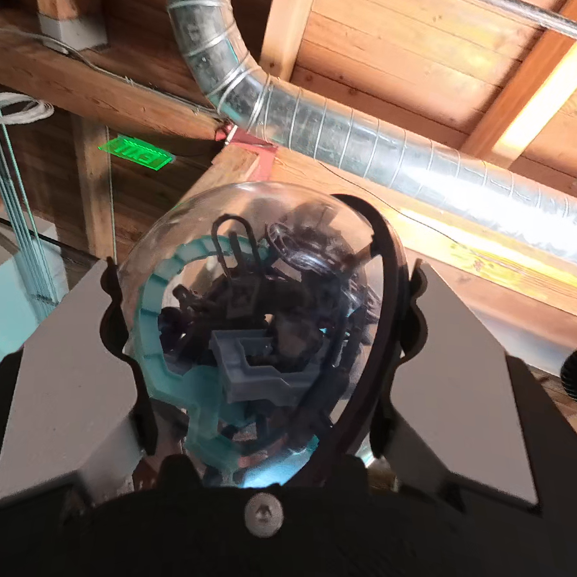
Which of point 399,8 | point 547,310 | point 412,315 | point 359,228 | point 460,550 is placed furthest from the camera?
point 547,310

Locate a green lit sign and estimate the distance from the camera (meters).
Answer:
(135, 150), 1.981 meters

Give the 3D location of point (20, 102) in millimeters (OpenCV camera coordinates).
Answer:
(-1611, -1119, 1866)

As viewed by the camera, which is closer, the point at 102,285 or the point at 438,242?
the point at 102,285

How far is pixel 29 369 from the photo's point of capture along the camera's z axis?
7.3 centimetres

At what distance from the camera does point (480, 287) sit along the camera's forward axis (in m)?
2.099

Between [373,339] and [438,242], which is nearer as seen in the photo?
[373,339]

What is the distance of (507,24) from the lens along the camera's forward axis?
170.1 centimetres

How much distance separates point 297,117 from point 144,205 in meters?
1.962

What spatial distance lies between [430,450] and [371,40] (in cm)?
227.2

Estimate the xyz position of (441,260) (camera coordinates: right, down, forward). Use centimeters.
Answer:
(87.5, -17.0, 202.7)

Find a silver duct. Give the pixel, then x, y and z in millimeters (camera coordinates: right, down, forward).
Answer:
(339, 135), at (209, -653, 1432)

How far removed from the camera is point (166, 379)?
0.404 feet

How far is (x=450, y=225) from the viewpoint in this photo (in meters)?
1.886

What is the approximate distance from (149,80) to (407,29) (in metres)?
1.452

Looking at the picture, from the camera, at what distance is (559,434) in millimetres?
70

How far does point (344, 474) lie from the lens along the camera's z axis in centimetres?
6.0

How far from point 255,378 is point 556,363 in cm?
265.3

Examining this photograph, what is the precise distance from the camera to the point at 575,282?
1.960 m
